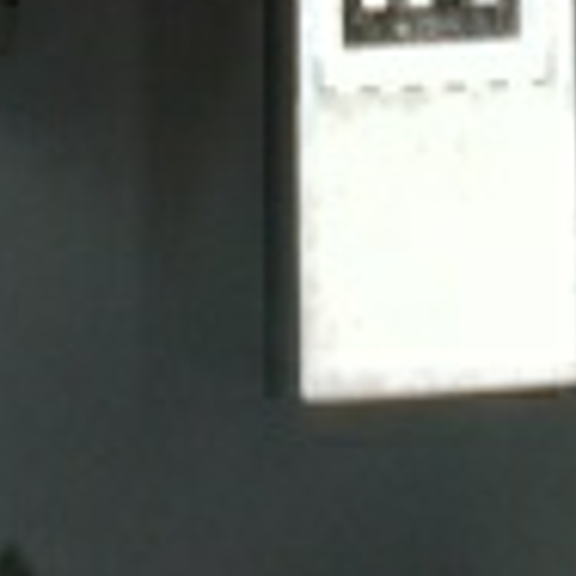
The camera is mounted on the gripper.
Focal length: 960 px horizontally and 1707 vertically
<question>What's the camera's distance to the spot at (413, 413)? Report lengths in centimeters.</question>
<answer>13.3 cm</answer>
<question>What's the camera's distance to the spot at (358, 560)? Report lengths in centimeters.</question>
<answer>13.3 cm</answer>
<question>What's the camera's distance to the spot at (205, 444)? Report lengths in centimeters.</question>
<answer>13.5 cm</answer>
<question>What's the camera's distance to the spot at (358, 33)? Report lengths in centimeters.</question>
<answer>10.5 cm</answer>
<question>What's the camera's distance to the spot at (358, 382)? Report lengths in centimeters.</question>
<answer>10.4 cm</answer>
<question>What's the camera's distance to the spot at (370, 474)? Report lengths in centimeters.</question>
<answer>13.3 cm</answer>
